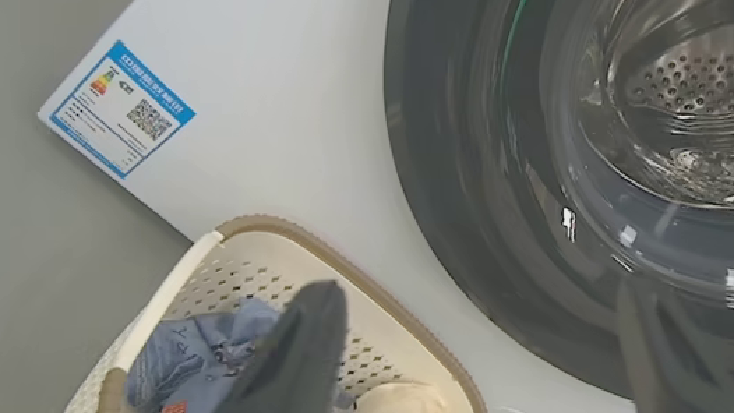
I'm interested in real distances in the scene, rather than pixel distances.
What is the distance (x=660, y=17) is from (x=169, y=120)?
13.22 inches

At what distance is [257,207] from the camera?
53.6cm

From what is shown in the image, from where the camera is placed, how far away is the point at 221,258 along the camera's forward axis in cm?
50.8

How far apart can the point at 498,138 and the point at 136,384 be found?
0.995 ft

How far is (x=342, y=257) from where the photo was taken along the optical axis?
533 mm

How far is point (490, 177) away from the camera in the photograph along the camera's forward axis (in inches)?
16.82

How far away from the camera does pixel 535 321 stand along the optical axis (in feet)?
1.572

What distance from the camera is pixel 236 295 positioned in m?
0.551

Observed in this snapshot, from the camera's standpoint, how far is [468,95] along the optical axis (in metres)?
0.398

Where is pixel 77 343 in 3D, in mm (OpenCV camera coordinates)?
(-192, 93, 513)

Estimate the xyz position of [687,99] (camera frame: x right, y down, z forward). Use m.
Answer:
(0.212, -0.070, 0.426)

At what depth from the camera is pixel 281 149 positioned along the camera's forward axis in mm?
493

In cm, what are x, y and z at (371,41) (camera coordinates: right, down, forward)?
(0.4, -9.9, 41.9)

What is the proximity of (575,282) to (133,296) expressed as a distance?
327mm

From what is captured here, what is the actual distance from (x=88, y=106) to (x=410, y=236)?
9.55 inches

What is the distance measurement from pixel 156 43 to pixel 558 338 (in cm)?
33.5

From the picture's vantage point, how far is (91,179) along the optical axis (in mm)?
571
